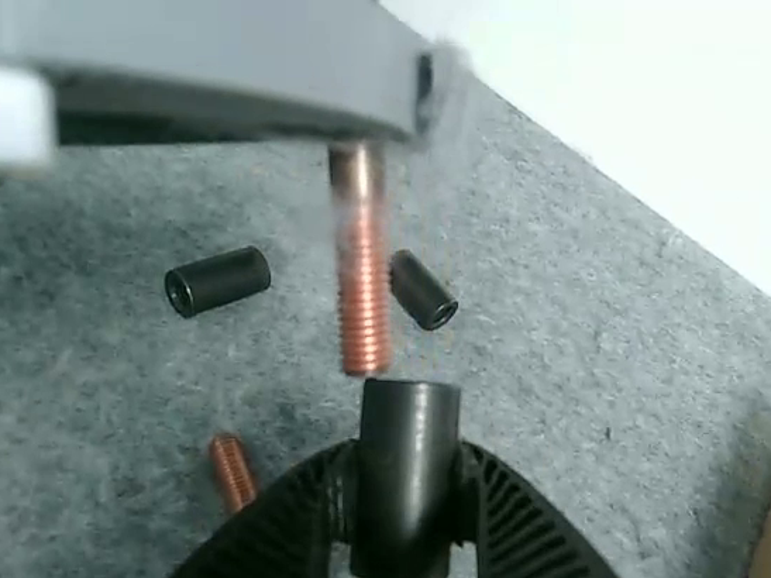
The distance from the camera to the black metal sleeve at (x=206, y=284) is 23 cm.
